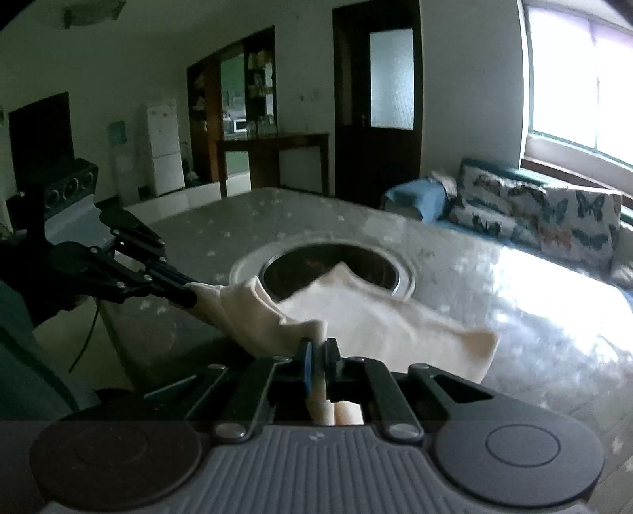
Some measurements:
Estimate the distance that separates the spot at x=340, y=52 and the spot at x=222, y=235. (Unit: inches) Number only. 95
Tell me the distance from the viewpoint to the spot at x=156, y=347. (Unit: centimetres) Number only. 34
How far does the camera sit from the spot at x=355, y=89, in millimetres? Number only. 2341
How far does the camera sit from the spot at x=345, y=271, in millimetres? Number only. 486
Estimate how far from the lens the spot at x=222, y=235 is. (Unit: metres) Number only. 0.67
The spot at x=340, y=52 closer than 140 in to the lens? Yes.
